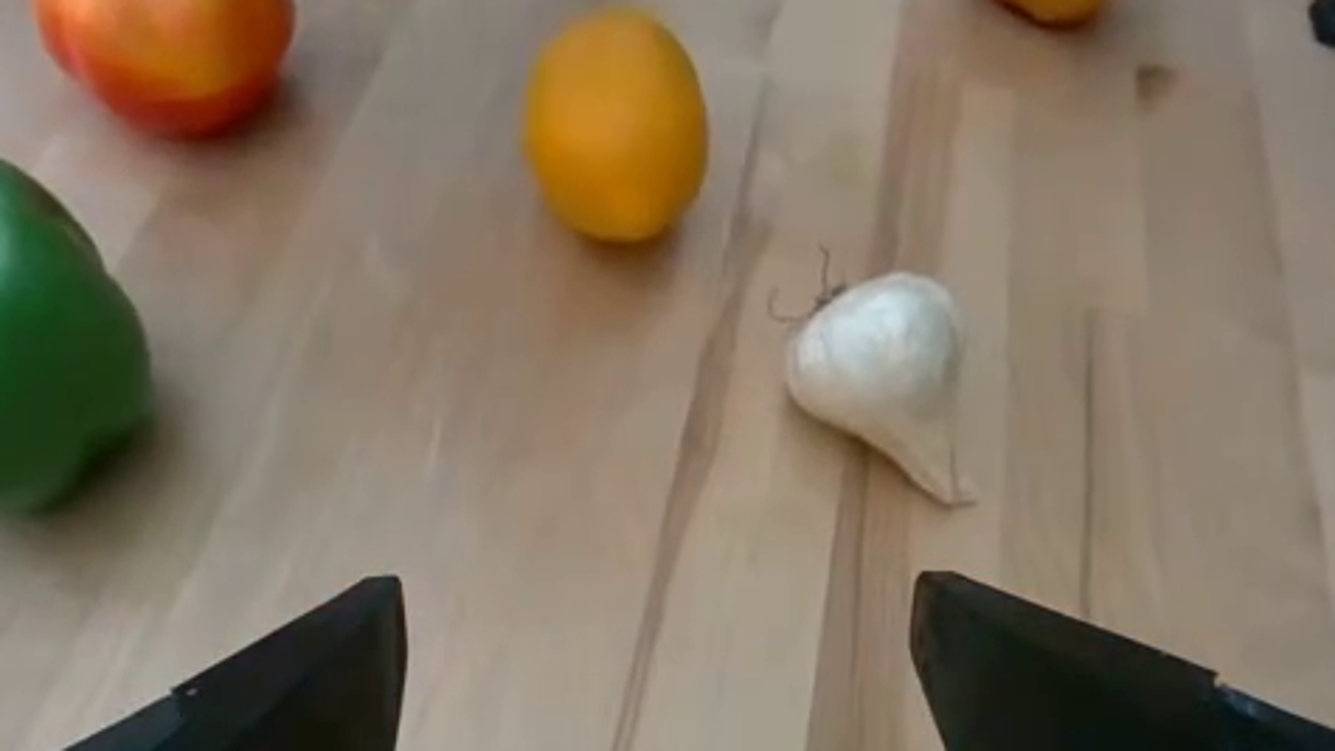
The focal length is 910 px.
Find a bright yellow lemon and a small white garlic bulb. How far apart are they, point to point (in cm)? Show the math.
Bright yellow lemon: at (614, 105), depth ≈ 26.1 cm
Small white garlic bulb: at (878, 347), depth ≈ 23.8 cm
Difference across the image ≈ 9.9 cm
Depth difference = 26.1 − 23.8 = 2.3 cm
Straight-line distance = √(difference across the image² + depth difference²) = √(9.9² + 2.3²) = 10.2 cm
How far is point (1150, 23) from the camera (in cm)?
36.5
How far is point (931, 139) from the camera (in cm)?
33.0
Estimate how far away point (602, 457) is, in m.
0.264
